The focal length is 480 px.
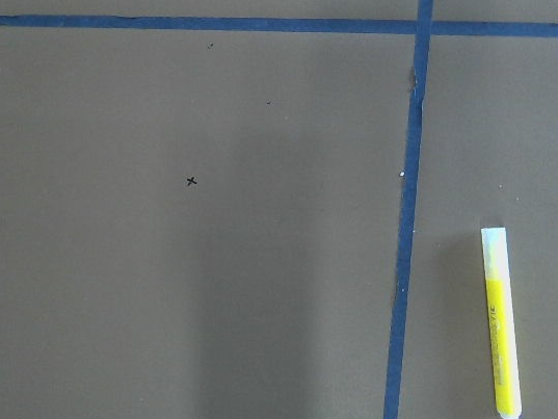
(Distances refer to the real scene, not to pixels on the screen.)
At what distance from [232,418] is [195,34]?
299 mm

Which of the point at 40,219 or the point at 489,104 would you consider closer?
the point at 489,104

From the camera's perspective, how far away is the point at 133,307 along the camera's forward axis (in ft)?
1.250

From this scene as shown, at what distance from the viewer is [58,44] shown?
39.1cm

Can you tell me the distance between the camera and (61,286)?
38.9 centimetres

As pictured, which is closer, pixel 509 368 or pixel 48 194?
pixel 509 368

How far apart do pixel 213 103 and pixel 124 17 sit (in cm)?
10.4

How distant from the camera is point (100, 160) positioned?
38.5 cm

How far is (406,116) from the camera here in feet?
1.161

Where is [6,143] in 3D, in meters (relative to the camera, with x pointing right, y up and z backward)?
(-0.229, 0.055, -0.397)

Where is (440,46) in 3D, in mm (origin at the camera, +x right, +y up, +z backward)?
(117, 118, -351)

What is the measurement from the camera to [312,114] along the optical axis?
36.3cm

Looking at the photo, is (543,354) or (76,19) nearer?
(543,354)

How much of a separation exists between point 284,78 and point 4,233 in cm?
26.5

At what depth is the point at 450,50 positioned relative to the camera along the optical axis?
35.0cm

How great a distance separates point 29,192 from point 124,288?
11.4cm

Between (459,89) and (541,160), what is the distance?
0.075 meters

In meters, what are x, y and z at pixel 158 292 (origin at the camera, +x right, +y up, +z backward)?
(-0.095, -0.066, -0.378)

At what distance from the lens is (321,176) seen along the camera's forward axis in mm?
362

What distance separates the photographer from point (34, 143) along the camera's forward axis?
0.393 metres

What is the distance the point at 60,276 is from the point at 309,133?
0.232 meters
